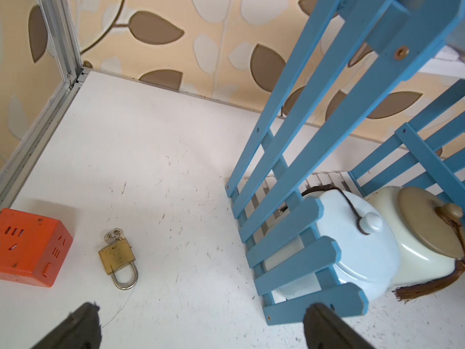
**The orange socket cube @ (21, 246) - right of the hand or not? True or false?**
False

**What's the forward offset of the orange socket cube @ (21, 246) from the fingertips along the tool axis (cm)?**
About 10.6 cm along the axis.

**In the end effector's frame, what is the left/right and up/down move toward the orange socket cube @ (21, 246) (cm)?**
You'd move 18.4 cm left and 5.5 cm down.

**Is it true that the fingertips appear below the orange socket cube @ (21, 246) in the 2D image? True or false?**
True.

